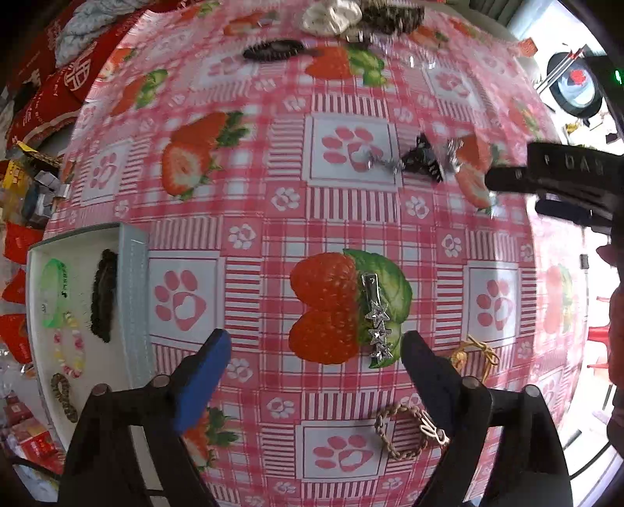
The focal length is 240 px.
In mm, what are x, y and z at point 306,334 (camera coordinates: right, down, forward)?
(-6, 46, 158)

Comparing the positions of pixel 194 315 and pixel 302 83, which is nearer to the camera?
pixel 194 315

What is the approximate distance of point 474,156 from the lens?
0.175 m

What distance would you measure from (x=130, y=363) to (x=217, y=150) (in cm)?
17.8

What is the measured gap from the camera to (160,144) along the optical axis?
171mm

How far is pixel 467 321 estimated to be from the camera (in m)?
0.160

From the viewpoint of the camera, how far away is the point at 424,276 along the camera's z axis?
164 millimetres

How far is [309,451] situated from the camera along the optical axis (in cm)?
15.0

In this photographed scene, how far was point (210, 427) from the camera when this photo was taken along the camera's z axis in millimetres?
149

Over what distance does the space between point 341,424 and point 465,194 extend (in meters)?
0.212

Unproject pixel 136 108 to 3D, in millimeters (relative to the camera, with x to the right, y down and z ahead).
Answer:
(-209, -185, 176)

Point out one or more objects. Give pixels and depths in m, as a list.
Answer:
- counter (273, 195): 0.167 m
- star hair clip (376, 325): 0.153 m

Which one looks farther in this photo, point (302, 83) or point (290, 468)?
point (302, 83)

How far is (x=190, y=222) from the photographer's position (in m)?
0.164

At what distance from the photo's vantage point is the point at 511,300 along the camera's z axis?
0.532 ft

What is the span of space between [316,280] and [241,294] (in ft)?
0.174

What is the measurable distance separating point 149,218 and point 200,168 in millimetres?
60
